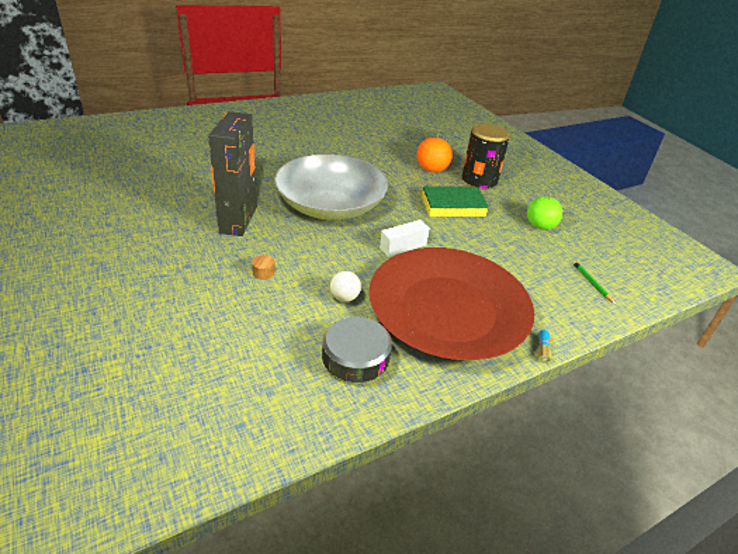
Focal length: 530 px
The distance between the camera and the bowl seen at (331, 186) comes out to 98.8 cm.
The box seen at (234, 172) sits 78.1 cm from the camera.
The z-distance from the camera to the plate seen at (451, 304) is 76.3 cm.
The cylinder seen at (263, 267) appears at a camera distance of 76.7 cm.
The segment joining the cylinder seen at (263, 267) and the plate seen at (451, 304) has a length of 27.5 cm.
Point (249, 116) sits 80.9 cm from the camera.
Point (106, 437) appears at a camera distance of 57.0 cm.
